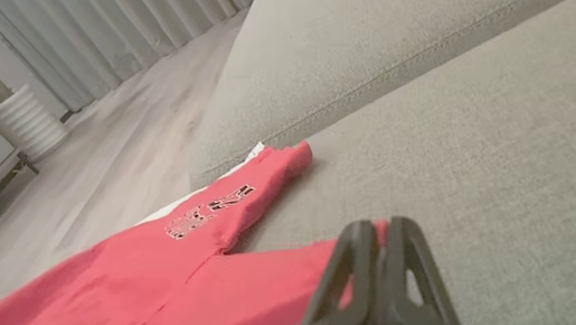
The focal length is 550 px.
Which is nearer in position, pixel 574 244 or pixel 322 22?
pixel 574 244

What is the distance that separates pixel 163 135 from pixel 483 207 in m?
2.132

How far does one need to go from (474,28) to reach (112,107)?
3.180 m

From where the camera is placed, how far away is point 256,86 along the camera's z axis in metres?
0.670

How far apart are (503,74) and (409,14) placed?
0.284 meters

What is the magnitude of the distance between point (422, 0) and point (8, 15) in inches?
154.06

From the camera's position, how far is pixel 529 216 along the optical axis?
20.2cm

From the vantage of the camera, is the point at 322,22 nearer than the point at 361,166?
No

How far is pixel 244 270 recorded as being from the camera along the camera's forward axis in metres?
0.248

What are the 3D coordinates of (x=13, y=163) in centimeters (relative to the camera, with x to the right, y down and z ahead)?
(-135.7, 0.9, 299.6)

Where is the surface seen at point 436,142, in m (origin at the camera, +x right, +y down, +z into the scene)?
(0.079, -0.011, 0.285)

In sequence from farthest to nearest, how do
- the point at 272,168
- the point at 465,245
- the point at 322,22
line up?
the point at 322,22, the point at 272,168, the point at 465,245

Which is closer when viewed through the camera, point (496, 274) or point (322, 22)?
point (496, 274)

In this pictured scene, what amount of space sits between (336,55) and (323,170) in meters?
0.297

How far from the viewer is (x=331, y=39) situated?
2.090 ft

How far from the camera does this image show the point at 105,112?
3460 mm

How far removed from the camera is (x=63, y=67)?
4.044 m

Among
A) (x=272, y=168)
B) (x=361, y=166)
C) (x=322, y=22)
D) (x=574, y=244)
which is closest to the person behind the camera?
(x=574, y=244)

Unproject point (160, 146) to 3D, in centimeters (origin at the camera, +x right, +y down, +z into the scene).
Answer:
(-47.4, -5.8, 220.1)

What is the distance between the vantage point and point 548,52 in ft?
0.992

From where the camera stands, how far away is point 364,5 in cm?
65.7

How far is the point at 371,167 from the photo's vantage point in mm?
303

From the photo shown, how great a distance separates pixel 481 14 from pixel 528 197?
0.358 m
